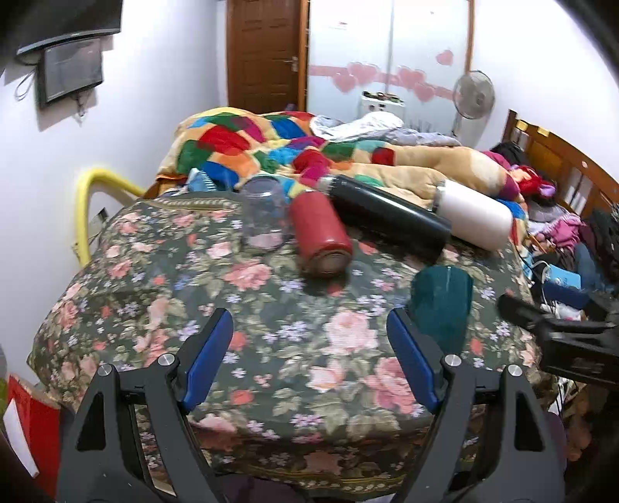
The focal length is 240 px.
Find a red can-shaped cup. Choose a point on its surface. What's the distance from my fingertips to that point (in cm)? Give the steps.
Where the fingertips would meet: at (309, 311), depth ≈ 13.1 cm
Red can-shaped cup: at (325, 247), depth ≈ 24.7 cm
Ahead = object depth - fingertip depth = 24.7 - 13.1 = 11.6 cm
Right of the fingertips ≈ 1.7 cm
Down from the fingertips ≈ -3.7 cm
Distance = sqrt(ahead^2 + right^2 + down^2) = sqrt(11.6^2 + 1.7^2 + (-3.7)^2) = 12.3 cm
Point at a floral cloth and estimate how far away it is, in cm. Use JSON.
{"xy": [310, 402], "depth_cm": 18.2}
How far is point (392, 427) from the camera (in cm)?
16.1
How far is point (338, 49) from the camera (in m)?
1.446
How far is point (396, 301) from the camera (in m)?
0.259
